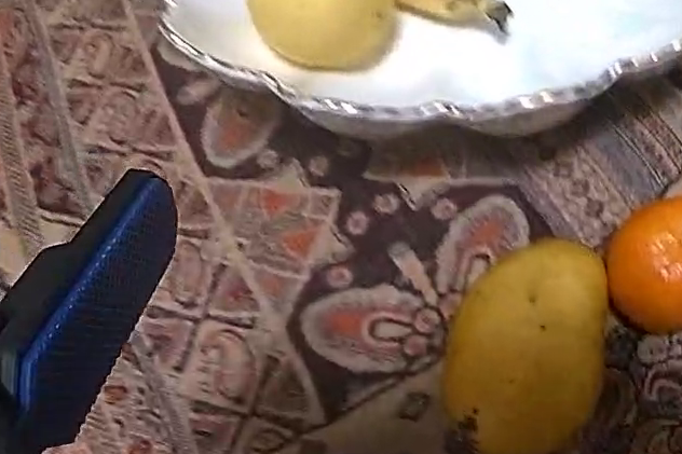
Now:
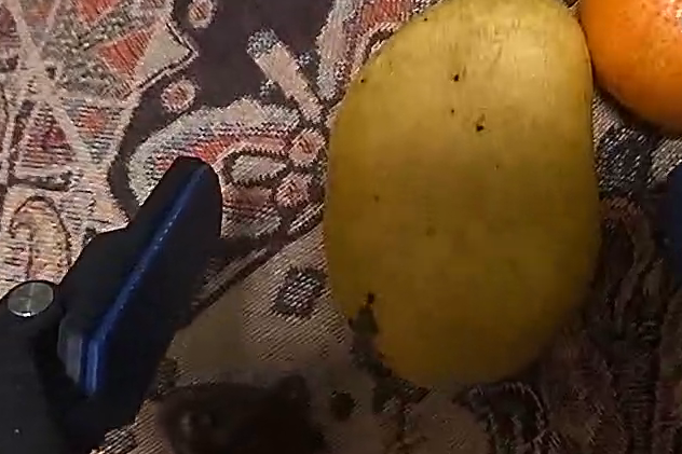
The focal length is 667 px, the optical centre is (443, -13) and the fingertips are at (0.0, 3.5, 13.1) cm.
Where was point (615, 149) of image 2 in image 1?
[616, 338]
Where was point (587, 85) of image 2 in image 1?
[605, 304]
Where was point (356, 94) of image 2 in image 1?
[470, 300]
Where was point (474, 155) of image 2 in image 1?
[537, 340]
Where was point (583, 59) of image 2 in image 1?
[604, 290]
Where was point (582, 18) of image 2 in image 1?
[606, 267]
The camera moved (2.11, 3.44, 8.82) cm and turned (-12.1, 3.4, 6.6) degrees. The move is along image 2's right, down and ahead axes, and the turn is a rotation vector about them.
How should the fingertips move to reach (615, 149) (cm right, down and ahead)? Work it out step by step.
In image 1: (616, 338)
Lens distortion: too large to triangulate
Estimated depth ≈ 13.3 cm
Right of the camera ≈ 3.6 cm
Down from the camera ≈ 3.4 cm
Offset = (right, down, depth) − fingertips = (3.6, 3.4, 13.3) − (0.0, 3.5, 13.1) = (3.6, -0.1, 0.2) cm
Between the fingers? maybe
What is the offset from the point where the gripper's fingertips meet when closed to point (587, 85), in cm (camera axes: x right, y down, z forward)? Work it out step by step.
In image 1: (605, 304)
Lens distortion: too large to triangulate
Estimated depth ≈ 11.9 cm
Right of the camera = (x − centre x) × depth ÷ focal length = (587 − 443) × 11.9 ÷ 667 = 2.6 cm
Down from the camera = (y − centre y) × depth ÷ focal length = (85 − (-13)) × 11.9 ÷ 667 = 1.7 cm
Offset = (right, down, depth) − fingertips = (2.6, 1.7, 11.9) − (0.0, 3.5, 13.1) = (2.6, -1.8, -1.2) cm
Between the fingers? no
